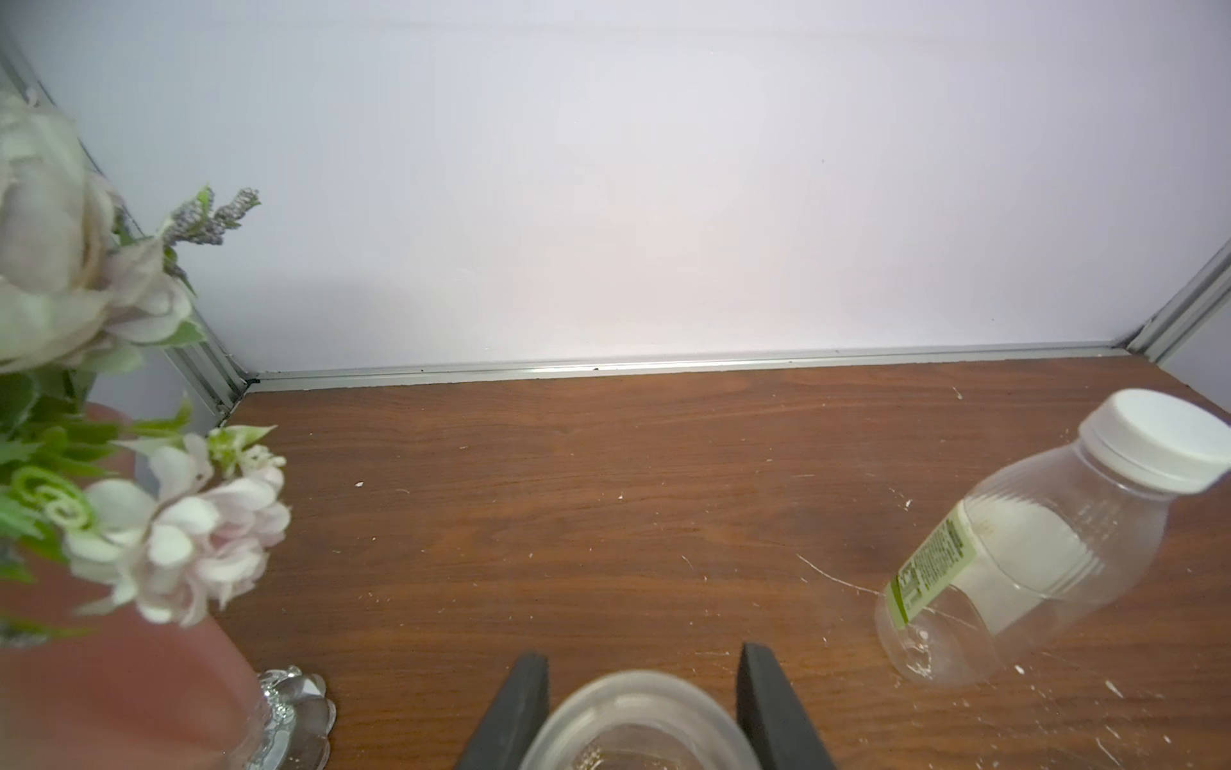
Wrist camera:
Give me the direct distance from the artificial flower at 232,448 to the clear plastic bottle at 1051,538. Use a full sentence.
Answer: In the real scene, the artificial flower at 232,448 and the clear plastic bottle at 1051,538 are separated by 12.3 inches, point to point.
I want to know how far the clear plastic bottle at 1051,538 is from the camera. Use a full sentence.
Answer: The depth at the clear plastic bottle at 1051,538 is 7.7 inches.
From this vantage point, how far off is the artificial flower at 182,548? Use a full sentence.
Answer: The artificial flower at 182,548 appears at a camera distance of 3.4 inches.
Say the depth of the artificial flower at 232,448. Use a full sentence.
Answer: The depth of the artificial flower at 232,448 is 4.3 inches.
